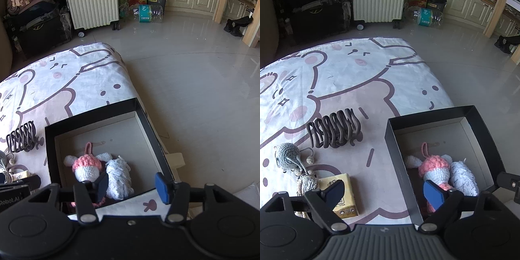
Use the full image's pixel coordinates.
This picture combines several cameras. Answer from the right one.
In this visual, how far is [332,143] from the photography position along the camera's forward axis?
24.2cm

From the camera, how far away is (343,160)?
0.267 m

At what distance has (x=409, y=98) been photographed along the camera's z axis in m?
0.346

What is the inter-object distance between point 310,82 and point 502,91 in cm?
94.7

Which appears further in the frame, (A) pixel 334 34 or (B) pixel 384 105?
(A) pixel 334 34

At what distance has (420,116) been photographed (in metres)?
0.261

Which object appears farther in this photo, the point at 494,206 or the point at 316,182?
the point at 316,182

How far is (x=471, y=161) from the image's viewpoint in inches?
11.42

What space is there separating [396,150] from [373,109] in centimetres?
12.9

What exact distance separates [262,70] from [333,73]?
0.926 ft

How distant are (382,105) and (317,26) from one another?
0.703m

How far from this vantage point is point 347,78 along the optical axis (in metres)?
0.362

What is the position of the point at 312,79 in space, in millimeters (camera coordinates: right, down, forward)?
(-201, -140, 358)

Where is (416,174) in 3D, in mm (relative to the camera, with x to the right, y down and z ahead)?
(45, 75, 256)

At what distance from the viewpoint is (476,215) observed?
0.198ft

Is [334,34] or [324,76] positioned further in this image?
[334,34]

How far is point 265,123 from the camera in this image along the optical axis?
278mm
